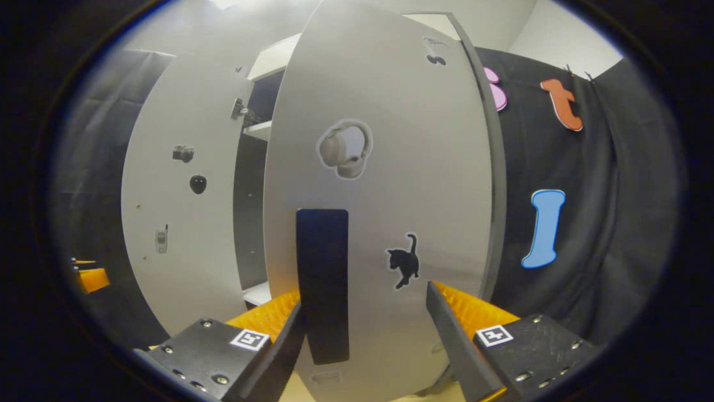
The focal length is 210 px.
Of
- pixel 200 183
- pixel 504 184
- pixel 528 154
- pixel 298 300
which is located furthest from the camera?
pixel 528 154

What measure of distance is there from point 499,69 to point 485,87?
1.809 feet

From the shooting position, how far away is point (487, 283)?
0.223 meters

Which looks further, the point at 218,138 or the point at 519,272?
the point at 519,272

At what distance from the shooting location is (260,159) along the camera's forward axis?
492 millimetres

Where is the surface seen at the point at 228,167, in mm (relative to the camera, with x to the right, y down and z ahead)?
(-276, -79, 379)

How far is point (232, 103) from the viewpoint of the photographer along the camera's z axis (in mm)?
353

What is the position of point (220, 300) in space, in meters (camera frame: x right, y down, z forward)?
(-0.302, 0.241, 0.330)

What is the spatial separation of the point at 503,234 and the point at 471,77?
0.261 m

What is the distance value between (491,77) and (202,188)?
0.913m

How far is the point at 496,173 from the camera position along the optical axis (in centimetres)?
21.9

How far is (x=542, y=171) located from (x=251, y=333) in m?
0.772

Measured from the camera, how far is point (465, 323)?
0.081 m

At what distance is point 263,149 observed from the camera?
49.5 cm

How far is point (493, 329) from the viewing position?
6.3cm

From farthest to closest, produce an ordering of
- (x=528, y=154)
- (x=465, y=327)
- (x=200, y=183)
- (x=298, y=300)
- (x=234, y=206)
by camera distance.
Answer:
(x=528, y=154) > (x=234, y=206) > (x=200, y=183) > (x=298, y=300) > (x=465, y=327)

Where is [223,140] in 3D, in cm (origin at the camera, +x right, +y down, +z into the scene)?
(-28.3, -14.2, 35.4)

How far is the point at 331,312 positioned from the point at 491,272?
22.4cm

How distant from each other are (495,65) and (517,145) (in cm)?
38.0

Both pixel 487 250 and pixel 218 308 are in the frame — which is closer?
pixel 487 250

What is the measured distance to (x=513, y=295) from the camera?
0.519 meters

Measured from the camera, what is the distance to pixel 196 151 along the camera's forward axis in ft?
0.966
